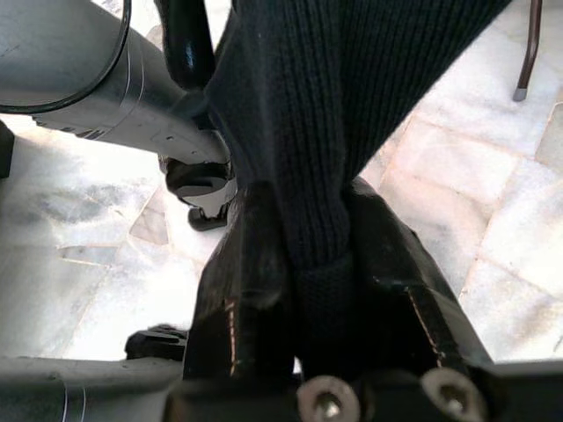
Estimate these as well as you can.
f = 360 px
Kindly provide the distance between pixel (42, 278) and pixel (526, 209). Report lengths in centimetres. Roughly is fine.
Looks like 109 centimetres.
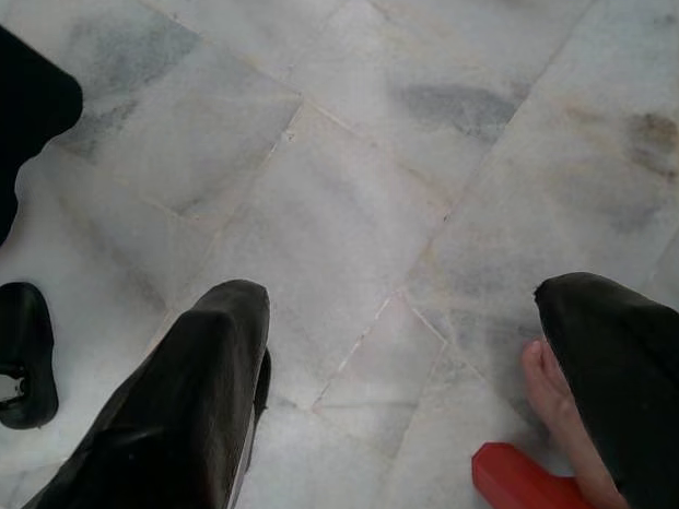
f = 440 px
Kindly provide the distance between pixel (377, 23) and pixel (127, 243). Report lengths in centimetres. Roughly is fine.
Looks like 50 centimetres.
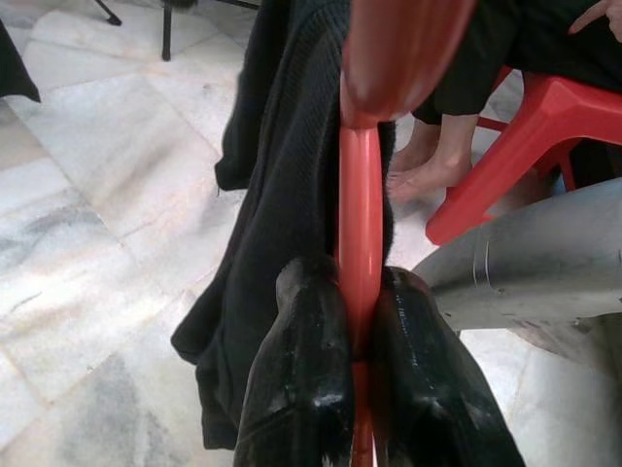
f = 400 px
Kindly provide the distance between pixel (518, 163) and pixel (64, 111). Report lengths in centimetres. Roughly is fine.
Looks like 109 centimetres.
